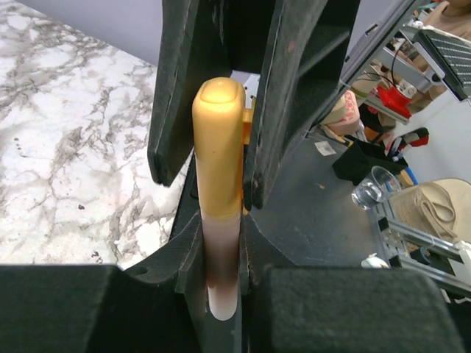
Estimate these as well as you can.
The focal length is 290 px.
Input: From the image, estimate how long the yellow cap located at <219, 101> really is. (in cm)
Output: 4.5 cm
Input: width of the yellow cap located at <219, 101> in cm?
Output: 1.4 cm
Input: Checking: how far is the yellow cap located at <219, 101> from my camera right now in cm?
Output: 7.6 cm
